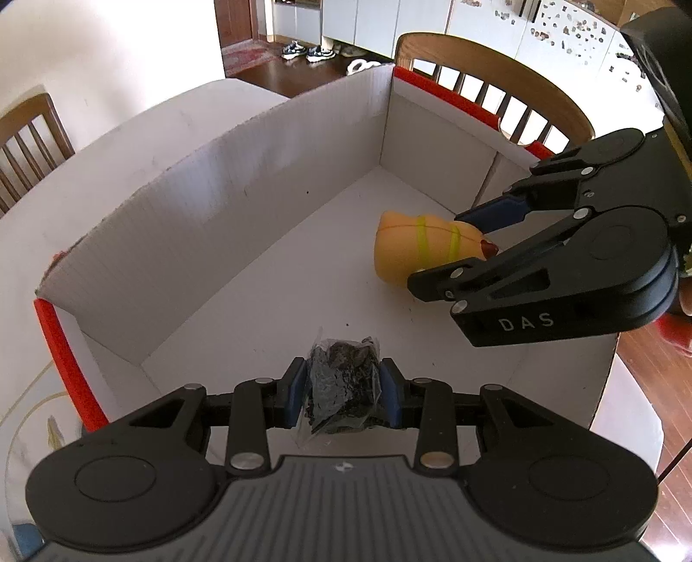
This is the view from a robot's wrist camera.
Between the surface at (241, 44) and the surface at (353, 451), the one that lies farther from the camera is the surface at (241, 44).
The distance from the camera to the surface at (484, 357) is 21cm.
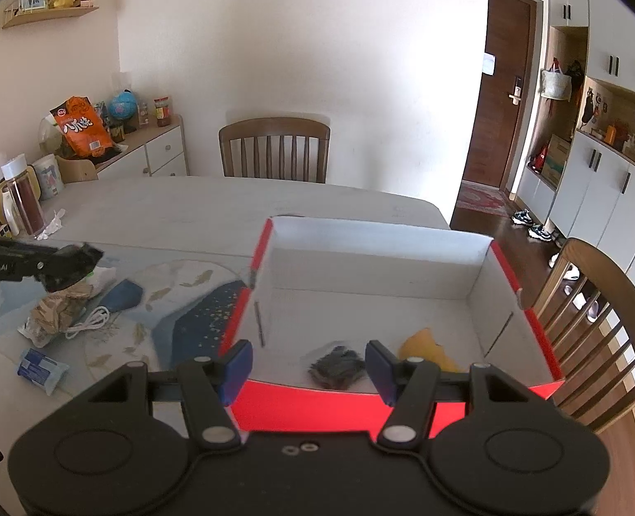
Between the surface at (270, 42) and the surface at (407, 204), the one that lies farther from the camera is the surface at (270, 42).
The distance from the camera to the surface at (257, 270) is 28cm.
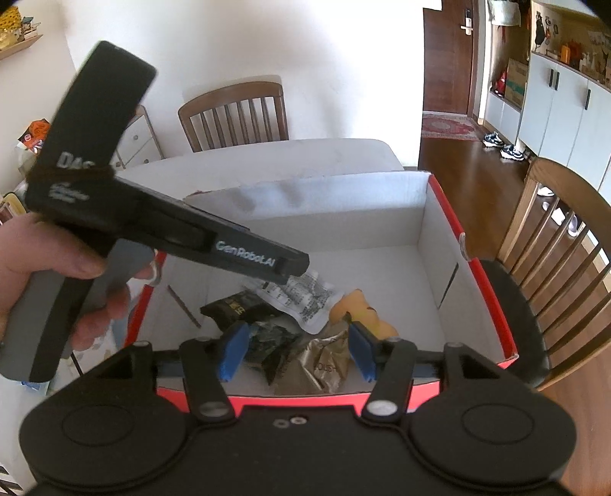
Between the surface at (382, 37) and the surface at (275, 338), the one that lies farther from the camera is the surface at (382, 37).
The distance from the camera to the surface at (460, 53) is 190cm.
